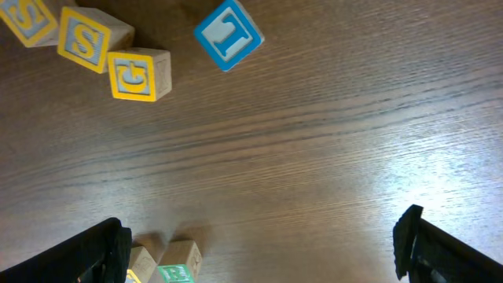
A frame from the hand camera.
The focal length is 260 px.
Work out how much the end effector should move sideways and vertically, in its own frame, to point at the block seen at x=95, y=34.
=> Left: 9.5 centimeters, up: 6.6 centimeters
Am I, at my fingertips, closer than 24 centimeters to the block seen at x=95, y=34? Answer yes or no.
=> Yes
